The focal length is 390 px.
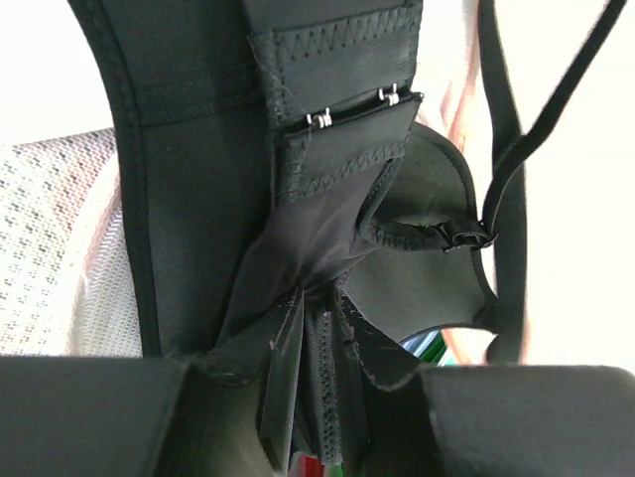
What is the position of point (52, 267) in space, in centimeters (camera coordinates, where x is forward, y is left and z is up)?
(9.4, 6.5, -0.6)

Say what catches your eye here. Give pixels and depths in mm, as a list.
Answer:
- bunched small black fabric bra (327, 229): 122 mm

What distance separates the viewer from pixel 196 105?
88 mm

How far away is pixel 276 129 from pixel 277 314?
51mm

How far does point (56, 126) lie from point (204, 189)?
0.03 meters

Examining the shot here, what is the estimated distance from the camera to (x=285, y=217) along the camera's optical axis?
0.344ft

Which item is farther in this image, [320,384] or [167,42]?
[320,384]

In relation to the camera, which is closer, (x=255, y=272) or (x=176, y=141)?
(x=176, y=141)

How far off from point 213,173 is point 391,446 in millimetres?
77

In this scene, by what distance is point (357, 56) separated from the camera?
0.09 metres

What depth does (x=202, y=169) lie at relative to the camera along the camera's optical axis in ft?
0.32

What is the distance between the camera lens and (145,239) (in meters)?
0.10

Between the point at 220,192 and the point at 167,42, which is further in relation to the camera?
the point at 220,192

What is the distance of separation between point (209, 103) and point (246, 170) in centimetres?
2.0

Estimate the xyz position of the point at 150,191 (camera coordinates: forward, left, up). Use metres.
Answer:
(0.093, 0.041, 0.012)

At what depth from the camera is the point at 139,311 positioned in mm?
108

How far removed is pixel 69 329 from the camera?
102 mm

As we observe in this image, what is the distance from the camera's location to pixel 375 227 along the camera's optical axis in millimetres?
143
